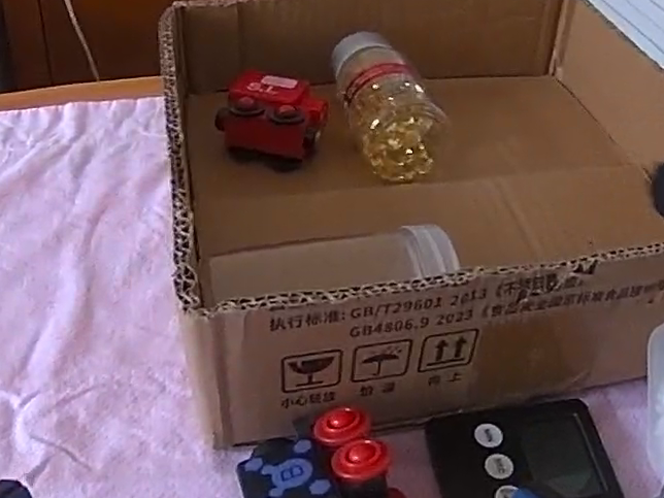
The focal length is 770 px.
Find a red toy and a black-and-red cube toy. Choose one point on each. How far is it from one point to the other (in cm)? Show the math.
Red toy: pixel (271, 120), depth ≈ 36.9 cm
Black-and-red cube toy: pixel (318, 488), depth ≈ 23.3 cm
Gap in the image plane ≈ 14.8 cm
Depth gap = 36.9 − 23.3 = 13.6 cm
Straight-line distance = √(gap in the image plane² + depth gap²) = √(14.8² + 13.6²) = 20.1 cm
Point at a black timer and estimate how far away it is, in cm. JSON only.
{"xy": [540, 445], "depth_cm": 27.9}
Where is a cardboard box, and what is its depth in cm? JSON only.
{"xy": [564, 115], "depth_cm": 43.2}
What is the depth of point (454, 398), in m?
0.28
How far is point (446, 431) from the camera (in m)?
0.28
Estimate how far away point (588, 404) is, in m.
0.30
